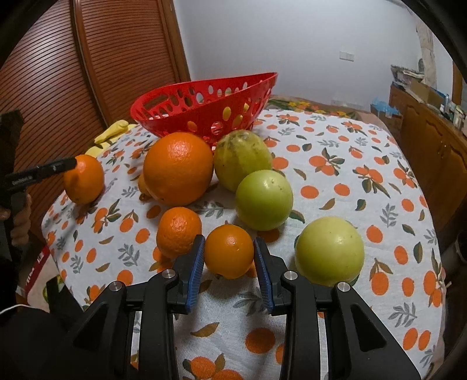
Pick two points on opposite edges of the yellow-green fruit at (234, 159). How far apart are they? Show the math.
Real size: about 5.6 cm
Edges: (215, 172), (263, 142)
Size in the image = sqrt((263 - 215)^2 + (172 - 142)^2) = 57 px
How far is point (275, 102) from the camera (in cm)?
117.9
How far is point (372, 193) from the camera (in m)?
0.16
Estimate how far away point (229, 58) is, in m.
1.73
